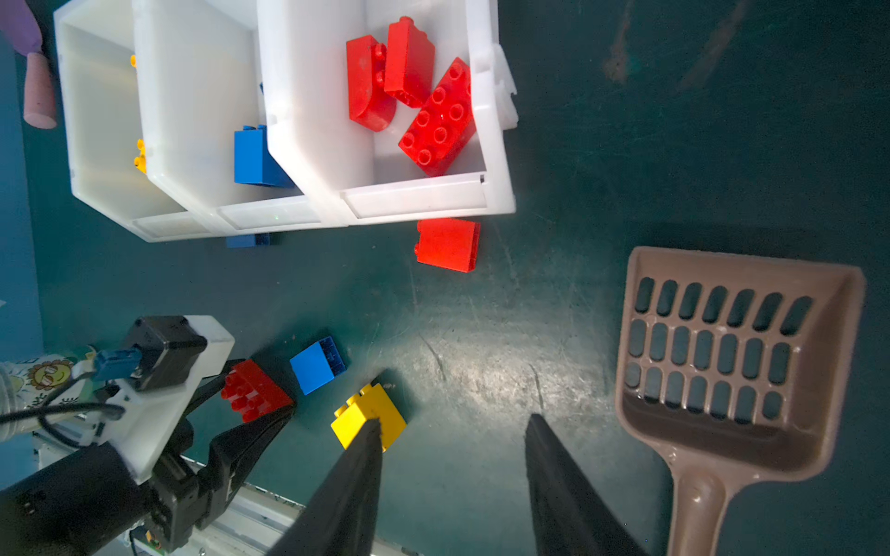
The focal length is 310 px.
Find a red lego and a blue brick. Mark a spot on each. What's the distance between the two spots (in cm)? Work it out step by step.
Red lego: at (446, 248), depth ≈ 21.3 cm
Blue brick: at (316, 363), depth ≈ 26.1 cm
Offset across the image ≈ 14.0 cm
Depth offset = 26.1 - 21.3 = 4.8 cm
Total distance = √(offset across the image² + depth offset²) = √(14.0² + 4.8²) = 14.8 cm
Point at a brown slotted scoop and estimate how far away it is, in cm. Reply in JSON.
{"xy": [740, 329], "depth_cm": 16.5}
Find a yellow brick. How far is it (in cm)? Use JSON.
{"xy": [369, 404], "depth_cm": 23.5}
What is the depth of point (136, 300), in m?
0.383
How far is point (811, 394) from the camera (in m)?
0.152
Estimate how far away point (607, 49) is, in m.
0.185
